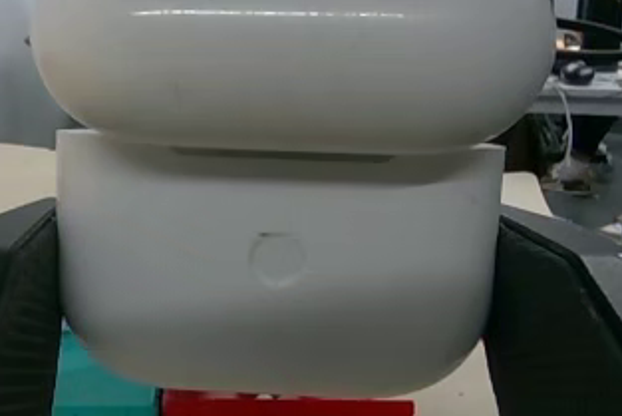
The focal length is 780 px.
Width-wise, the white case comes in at 0.03 m.
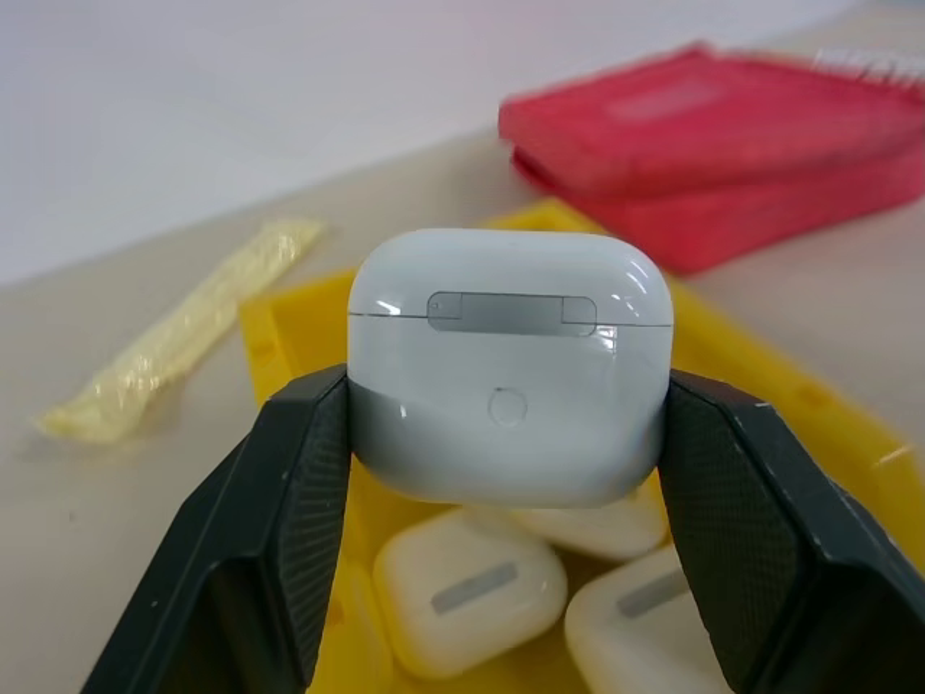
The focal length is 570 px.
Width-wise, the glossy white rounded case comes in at 0.05 m.
